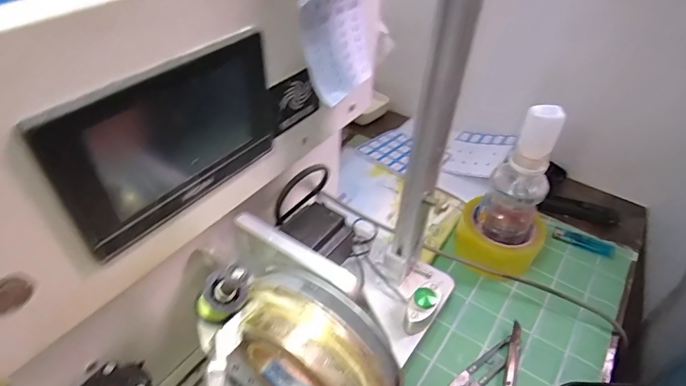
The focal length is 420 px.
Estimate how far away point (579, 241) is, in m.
0.558
